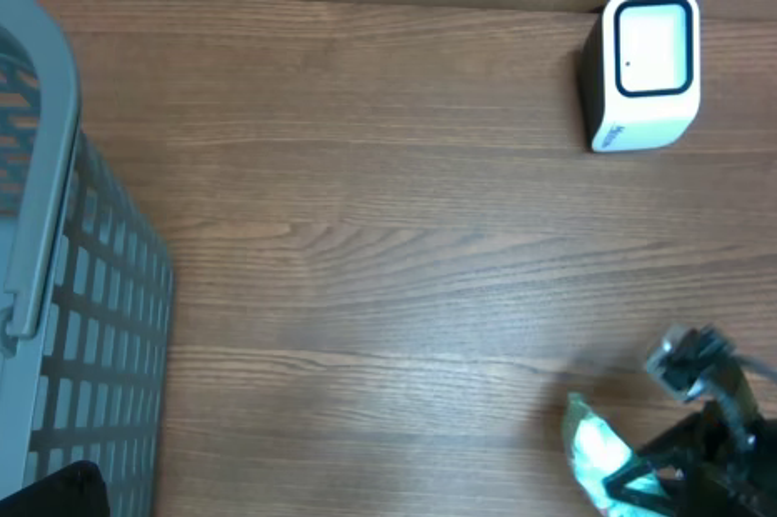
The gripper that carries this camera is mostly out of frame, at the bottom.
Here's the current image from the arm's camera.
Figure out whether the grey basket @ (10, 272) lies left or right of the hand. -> Left
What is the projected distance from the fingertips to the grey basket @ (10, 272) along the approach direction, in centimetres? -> Roughly 13.3 centimetres
